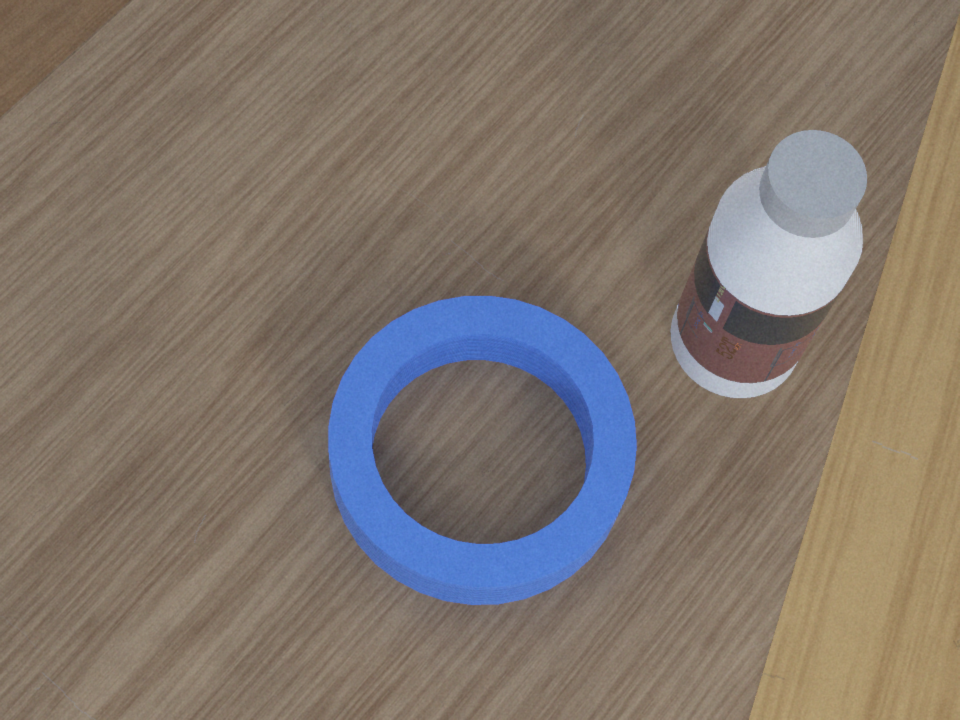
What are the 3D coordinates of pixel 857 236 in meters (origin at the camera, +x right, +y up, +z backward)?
(0.119, 0.039, -0.546)

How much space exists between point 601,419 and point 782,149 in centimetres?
12.2

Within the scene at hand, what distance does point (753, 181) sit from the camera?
1.777 ft

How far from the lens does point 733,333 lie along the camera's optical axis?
0.579 meters

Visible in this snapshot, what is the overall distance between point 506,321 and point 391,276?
5.4 cm

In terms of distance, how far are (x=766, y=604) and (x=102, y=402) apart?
0.797 ft

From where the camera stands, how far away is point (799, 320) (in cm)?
56.2

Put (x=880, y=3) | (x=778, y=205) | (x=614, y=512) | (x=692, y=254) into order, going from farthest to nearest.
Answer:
(x=880, y=3), (x=692, y=254), (x=614, y=512), (x=778, y=205)

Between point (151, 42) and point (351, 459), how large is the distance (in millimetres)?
196

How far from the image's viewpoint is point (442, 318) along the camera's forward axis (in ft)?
1.985

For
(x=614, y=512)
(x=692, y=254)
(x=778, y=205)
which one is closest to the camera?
(x=778, y=205)

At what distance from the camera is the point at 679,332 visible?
0.618 m

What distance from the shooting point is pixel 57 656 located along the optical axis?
1.892ft

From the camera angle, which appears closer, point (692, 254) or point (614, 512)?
point (614, 512)

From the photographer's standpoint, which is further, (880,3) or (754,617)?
(880,3)

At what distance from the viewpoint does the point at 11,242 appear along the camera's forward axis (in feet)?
2.075

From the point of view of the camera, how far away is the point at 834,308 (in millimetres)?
642

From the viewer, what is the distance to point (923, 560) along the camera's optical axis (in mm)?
607

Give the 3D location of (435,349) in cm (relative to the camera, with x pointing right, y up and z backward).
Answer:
(-1.6, 0.4, -60.7)

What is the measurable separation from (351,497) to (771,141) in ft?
0.727

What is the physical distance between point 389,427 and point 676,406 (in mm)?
104

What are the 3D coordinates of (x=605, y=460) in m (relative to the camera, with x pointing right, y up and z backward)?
(0.043, -0.034, -0.589)
